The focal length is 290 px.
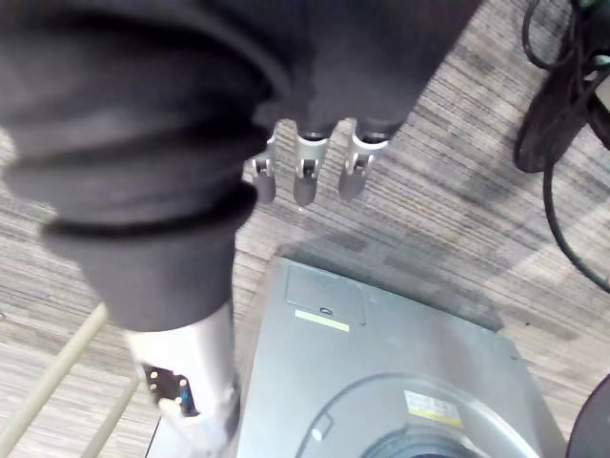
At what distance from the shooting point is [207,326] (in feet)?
0.221

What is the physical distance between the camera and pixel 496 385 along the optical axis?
1.819ft

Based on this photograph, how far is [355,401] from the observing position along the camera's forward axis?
425 millimetres

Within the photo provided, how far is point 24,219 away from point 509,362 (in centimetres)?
102.4

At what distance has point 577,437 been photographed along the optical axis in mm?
382

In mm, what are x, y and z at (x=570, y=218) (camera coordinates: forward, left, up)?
(472, -455, 38)

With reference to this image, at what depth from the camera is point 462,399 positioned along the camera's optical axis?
500 mm

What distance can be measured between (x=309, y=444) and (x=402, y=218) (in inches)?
14.23

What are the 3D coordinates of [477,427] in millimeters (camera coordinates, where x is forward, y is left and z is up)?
(471, -299, -310)

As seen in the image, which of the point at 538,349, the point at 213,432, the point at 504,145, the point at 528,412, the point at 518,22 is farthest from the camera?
the point at 538,349

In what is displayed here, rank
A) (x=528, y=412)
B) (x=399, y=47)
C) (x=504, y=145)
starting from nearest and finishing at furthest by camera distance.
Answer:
(x=399, y=47), (x=504, y=145), (x=528, y=412)

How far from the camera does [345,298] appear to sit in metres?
0.551

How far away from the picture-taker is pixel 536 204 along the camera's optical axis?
46.2 centimetres

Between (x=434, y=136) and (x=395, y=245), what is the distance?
0.645ft

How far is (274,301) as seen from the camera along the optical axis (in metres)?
0.499

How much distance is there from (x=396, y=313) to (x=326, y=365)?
0.203 m

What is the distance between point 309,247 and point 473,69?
13.74 inches

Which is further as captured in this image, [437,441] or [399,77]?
[437,441]

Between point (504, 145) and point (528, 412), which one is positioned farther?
point (528, 412)

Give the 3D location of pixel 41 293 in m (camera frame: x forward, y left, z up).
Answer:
(0.691, 0.623, -0.128)

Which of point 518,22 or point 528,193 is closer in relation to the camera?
point 518,22

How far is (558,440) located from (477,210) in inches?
17.48

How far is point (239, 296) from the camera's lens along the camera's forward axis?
64.1 centimetres
